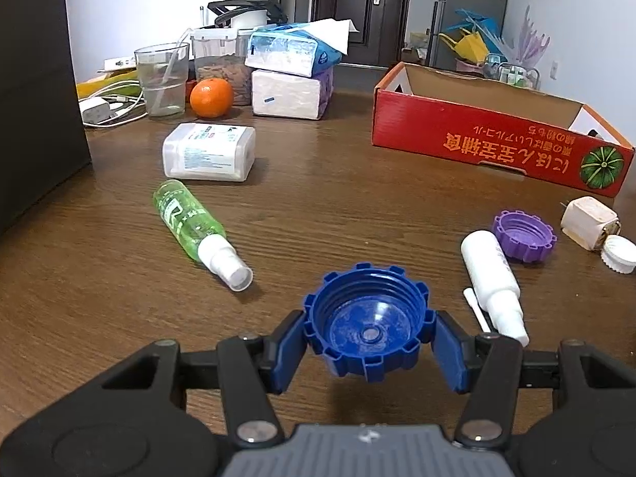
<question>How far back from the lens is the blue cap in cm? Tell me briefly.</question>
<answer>Somewhere near 15.5 centimeters.</answer>
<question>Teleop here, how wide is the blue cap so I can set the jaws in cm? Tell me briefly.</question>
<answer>It's about 4.8 centimeters across.</answer>
